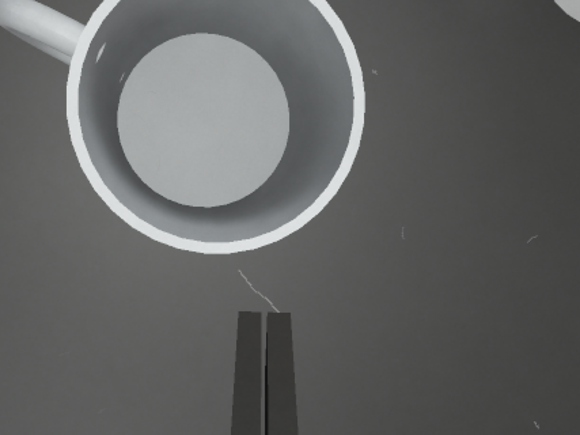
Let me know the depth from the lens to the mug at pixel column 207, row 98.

I'd say 287 millimeters.

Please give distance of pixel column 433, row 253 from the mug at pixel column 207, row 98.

Somewhere around 126 millimeters.

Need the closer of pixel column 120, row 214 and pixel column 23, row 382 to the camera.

Pixel column 120, row 214 is in front.

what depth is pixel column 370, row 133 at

It's 305 millimeters away.

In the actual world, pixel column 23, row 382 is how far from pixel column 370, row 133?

Somewhere around 190 millimeters.

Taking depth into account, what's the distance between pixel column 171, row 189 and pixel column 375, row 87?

approx 101 millimeters

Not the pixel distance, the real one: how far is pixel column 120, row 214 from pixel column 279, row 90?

About 132 millimeters apart.

